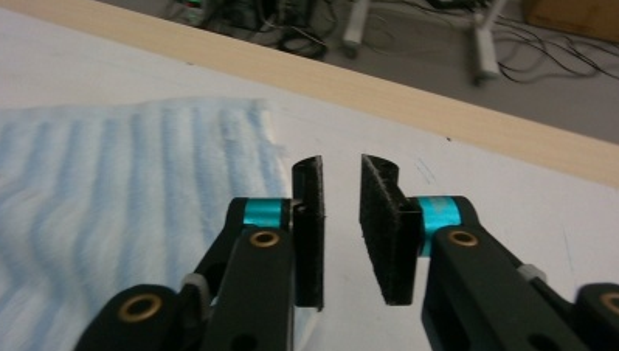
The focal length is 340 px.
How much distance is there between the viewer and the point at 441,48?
60.43 inches

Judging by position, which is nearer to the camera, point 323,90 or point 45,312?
point 45,312

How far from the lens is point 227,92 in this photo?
240 mm

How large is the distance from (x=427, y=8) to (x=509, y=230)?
1888 mm

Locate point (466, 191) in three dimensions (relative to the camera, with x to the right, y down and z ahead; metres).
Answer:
(0.096, 0.010, 0.207)

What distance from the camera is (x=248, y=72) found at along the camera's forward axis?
26.2 cm

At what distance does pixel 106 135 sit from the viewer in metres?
0.204

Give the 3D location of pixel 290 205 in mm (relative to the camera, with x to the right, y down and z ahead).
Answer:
(-4, 7, 81)

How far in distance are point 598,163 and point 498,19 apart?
192.3 cm

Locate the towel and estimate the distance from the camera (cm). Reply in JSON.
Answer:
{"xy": [101, 198], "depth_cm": 17.8}

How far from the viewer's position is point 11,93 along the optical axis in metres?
0.217

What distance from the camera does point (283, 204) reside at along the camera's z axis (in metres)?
0.081

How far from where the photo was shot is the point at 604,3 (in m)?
1.606

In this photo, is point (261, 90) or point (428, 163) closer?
point (428, 163)

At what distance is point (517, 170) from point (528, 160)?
17 millimetres

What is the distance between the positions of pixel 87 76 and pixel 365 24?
1568 mm

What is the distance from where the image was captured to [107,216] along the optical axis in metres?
0.172

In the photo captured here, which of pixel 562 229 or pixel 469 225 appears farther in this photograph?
pixel 562 229
